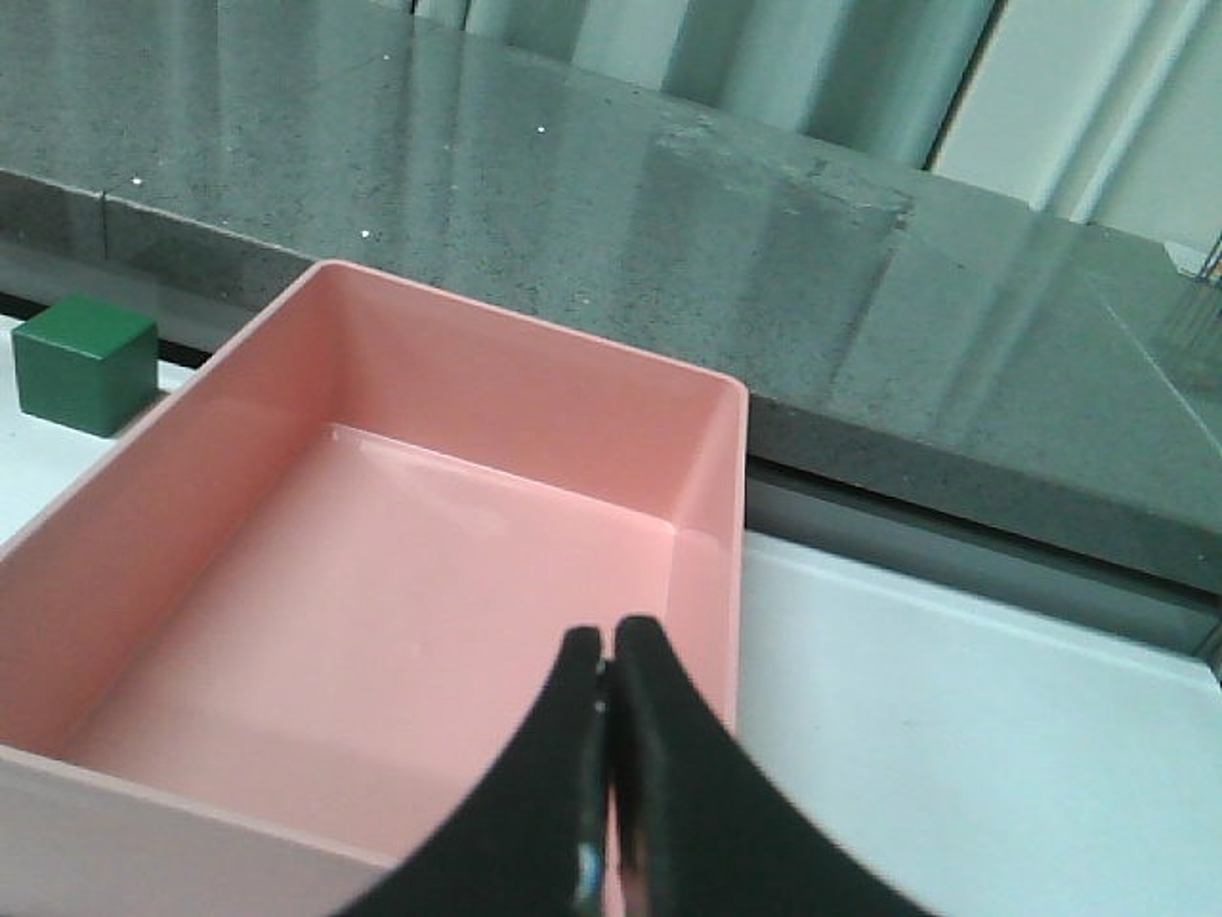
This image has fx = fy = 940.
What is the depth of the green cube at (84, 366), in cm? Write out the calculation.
Real size ≈ 7.3 cm
Edges: (84, 297), (84, 430)
Size in the image = 430 - 297 = 133 px
Distance = focal length · real size / size in the image = 940 · 7.3 / 133 = 51.6 cm
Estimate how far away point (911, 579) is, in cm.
58.0
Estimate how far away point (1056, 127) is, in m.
1.04
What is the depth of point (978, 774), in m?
0.46
